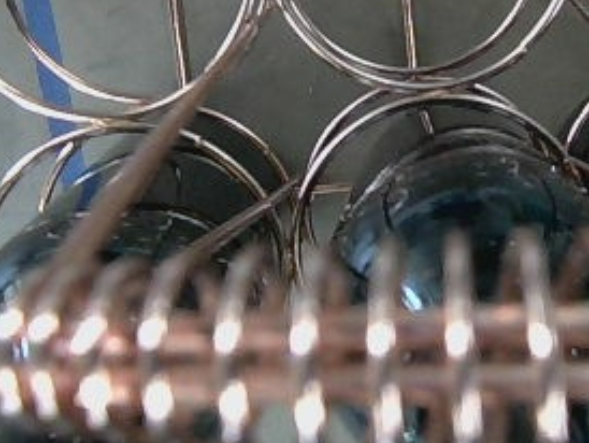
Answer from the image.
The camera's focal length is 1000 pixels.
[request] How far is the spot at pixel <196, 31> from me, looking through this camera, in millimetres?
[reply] Approximately 376 mm.
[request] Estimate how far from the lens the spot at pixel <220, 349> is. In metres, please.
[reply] Approximately 0.161 m.
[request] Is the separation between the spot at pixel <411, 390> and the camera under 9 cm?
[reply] No.
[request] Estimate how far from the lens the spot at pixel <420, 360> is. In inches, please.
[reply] Approximately 5.9 in.
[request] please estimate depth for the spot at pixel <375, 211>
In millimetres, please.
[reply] Approximately 225 mm.
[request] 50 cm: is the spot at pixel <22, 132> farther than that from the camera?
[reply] No.
